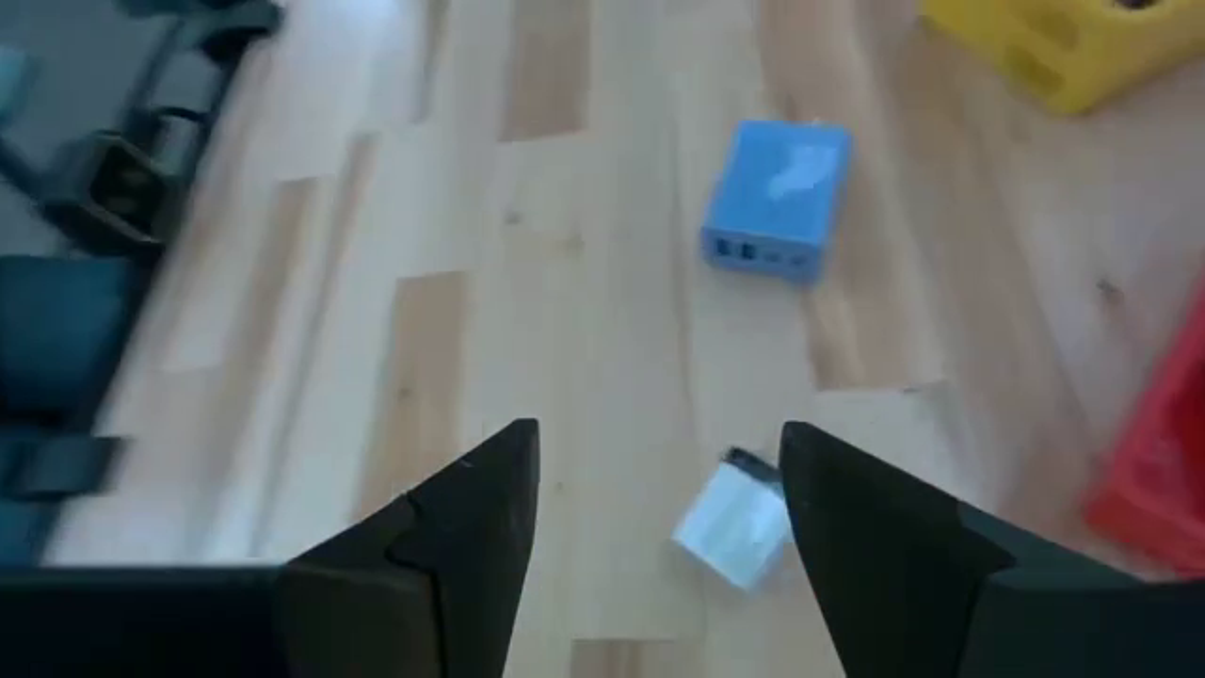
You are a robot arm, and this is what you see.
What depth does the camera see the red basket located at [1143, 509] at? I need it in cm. 13.0 cm
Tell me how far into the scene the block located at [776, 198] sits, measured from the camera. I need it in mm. 224 mm
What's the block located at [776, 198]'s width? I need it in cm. 4.4 cm
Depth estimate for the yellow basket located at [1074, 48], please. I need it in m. 0.215 m
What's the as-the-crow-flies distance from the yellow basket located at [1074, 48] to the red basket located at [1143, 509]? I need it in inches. 6.8 in
